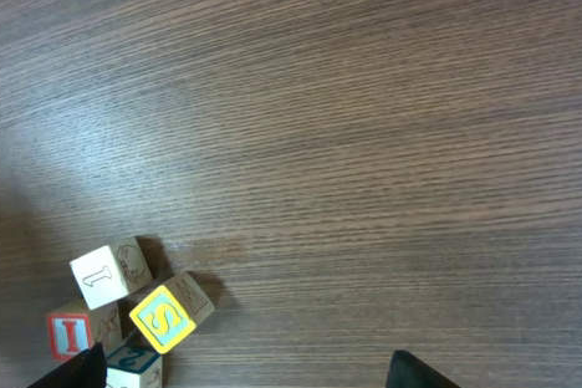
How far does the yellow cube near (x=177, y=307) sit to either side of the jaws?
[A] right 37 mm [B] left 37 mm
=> B
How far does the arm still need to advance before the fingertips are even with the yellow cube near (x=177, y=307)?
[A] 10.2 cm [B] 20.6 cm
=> A
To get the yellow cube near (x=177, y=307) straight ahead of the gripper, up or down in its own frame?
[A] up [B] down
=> B
